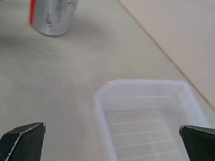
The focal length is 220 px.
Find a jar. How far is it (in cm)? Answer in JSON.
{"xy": [56, 2], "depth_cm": 23.1}
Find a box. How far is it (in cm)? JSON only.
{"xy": [146, 135], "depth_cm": 23.7}
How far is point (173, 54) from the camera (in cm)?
34.3
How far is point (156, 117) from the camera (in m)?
0.26
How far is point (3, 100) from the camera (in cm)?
19.9
